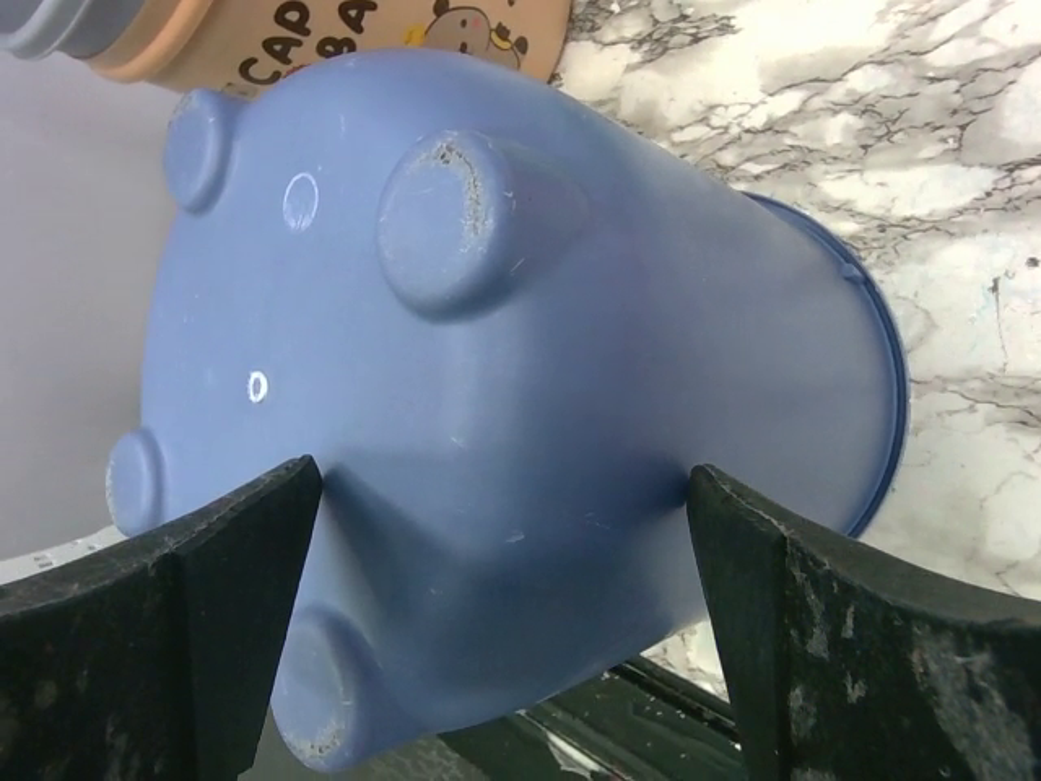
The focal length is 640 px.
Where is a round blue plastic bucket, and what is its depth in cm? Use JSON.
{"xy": [537, 326], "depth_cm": 12.8}
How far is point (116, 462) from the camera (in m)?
0.206
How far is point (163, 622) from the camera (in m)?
0.087
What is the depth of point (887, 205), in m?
0.318
